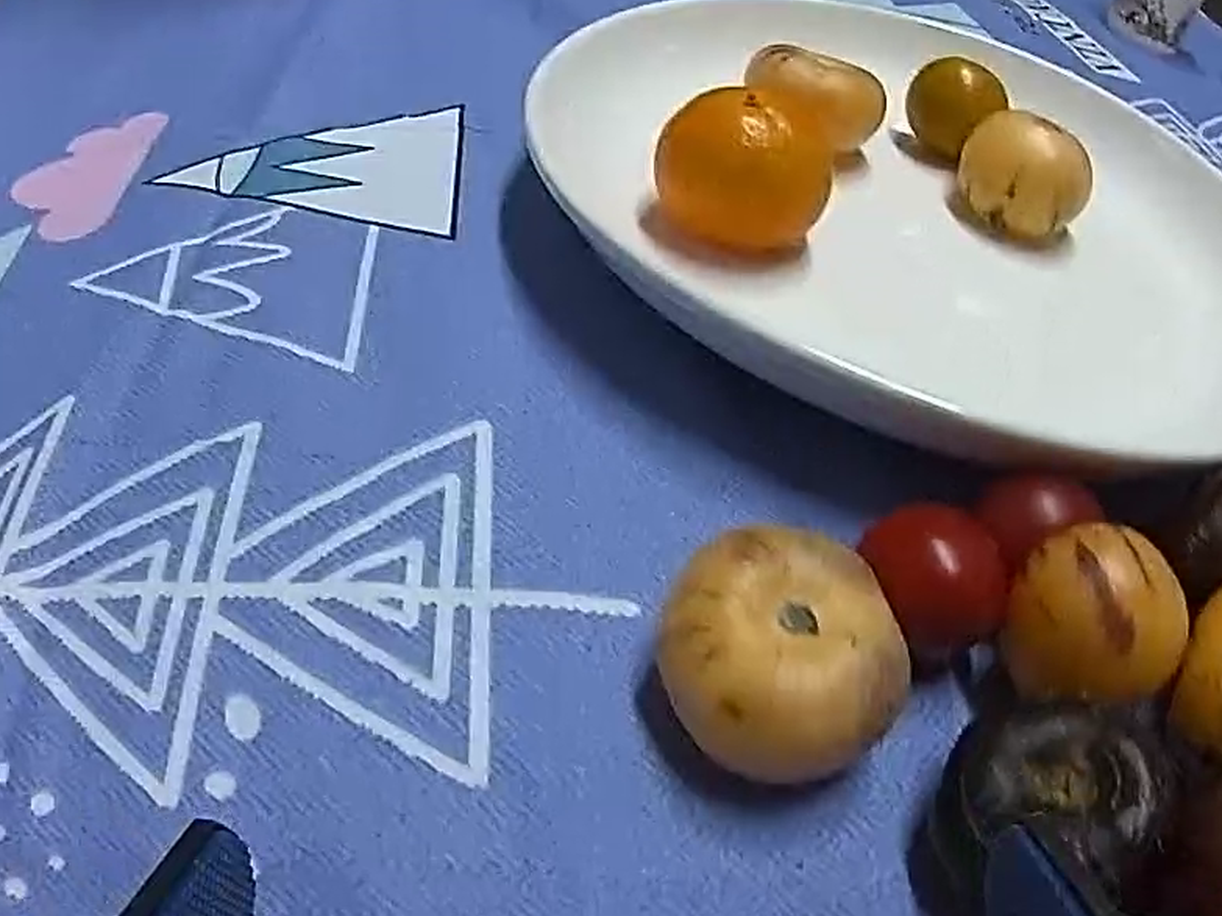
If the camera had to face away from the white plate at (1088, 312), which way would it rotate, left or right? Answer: Left
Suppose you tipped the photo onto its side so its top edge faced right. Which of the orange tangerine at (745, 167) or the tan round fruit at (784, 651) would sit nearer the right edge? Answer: The orange tangerine
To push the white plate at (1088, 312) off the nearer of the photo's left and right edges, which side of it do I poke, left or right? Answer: Left
